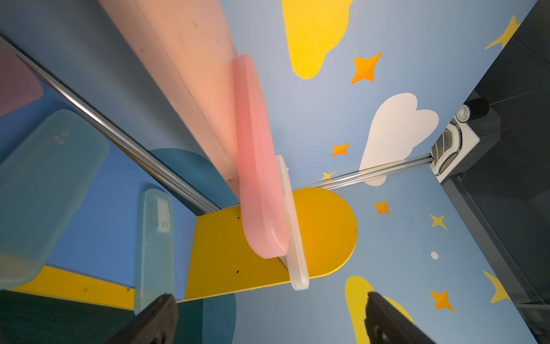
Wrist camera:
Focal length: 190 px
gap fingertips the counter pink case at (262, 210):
0.051 m.
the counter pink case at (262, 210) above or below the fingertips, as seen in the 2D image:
Above.
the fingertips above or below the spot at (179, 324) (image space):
Above.
